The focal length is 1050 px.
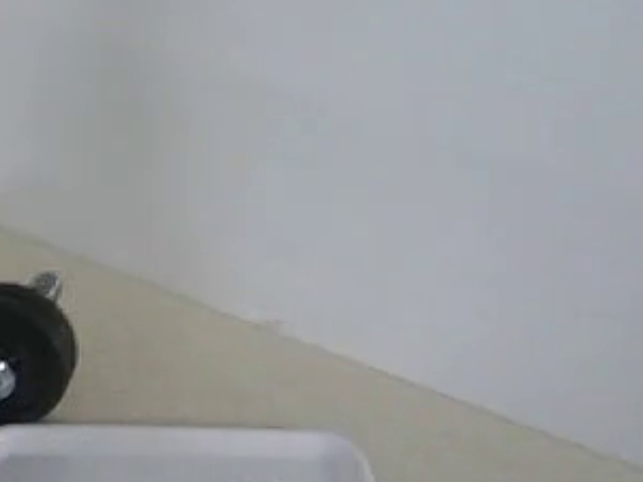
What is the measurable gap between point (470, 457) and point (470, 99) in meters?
0.24

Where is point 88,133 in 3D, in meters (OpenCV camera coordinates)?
(-0.175, -0.081, 0.785)

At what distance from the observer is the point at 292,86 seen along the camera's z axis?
70.9 cm

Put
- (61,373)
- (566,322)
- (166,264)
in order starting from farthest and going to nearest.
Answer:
(166,264), (566,322), (61,373)

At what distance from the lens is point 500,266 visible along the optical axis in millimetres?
722

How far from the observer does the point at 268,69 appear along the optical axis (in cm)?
70.8

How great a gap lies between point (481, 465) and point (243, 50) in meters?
0.32

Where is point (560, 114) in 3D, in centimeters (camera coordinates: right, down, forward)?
(14.3, -7.6, 65.6)

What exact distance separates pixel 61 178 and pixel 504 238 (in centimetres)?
34.4

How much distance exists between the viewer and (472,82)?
2.182 ft

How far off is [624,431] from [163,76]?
0.41 metres

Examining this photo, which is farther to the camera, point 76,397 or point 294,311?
point 294,311

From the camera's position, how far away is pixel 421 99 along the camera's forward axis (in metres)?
0.68

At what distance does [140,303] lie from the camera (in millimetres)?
812

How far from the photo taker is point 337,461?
2.266ft

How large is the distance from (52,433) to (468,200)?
0.31 m

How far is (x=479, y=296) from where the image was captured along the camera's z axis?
2.426 feet

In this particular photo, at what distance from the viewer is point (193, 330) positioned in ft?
2.61

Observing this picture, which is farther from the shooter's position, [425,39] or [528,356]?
[528,356]

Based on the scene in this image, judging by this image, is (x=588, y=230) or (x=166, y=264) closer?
(x=588, y=230)

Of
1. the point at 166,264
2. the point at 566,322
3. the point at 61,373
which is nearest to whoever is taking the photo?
the point at 61,373

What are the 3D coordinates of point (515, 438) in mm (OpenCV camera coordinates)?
(135, 139, 754)

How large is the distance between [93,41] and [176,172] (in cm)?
11.0
